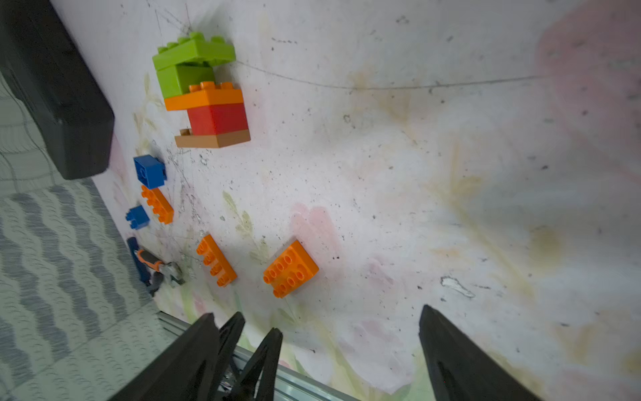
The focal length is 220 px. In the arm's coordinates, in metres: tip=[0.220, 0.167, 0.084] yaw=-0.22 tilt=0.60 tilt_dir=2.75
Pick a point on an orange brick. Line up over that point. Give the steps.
Orange brick: pixel (292, 269)
Where the gripper would land: (381, 241)
Error right in the image ≈ -0.073 m
Error up in the image ≈ -0.049 m
Image right, in the arm's axes = (cos(yaw), sin(yaw)) = (cos(-0.22), sin(-0.22)) = (0.976, -0.218)
Image up, in the arm's axes = (-sin(yaw), cos(yaw)) = (0.218, 0.976)
Move = error right * image right + error up * image up = -0.073 * (0.976, -0.218) + (-0.049) * (0.218, 0.976) = (-0.082, -0.032) m
New position = tip + move = (0.220, 0.167) + (-0.082, -0.032) = (0.138, 0.135) m
Length of the move = sqrt((-0.082)^2 + (-0.032)^2) = 0.088 m
Lined up already (within 0.02 m)? 0.088 >= 0.02, so no
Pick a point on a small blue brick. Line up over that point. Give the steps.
Small blue brick: pixel (150, 169)
Where the gripper would land: (381, 241)
Error right in the image ≈ -0.298 m
Error up in the image ≈ 0.007 m
Image right, in the arm's axes = (cos(yaw), sin(yaw)) = (cos(-0.22), sin(-0.22)) = (0.976, -0.218)
Image up, in the arm's axes = (-sin(yaw), cos(yaw)) = (0.218, 0.976)
Move = error right * image right + error up * image up = -0.298 * (0.976, -0.218) + 0.007 * (0.218, 0.976) = (-0.289, 0.072) m
New position = tip + move = (0.220, 0.167) + (-0.289, 0.072) = (-0.069, 0.239) m
Length of the move = sqrt((-0.289)^2 + 0.072^2) = 0.298 m
Lined up already (within 0.02 m)? 0.298 >= 0.02, so no
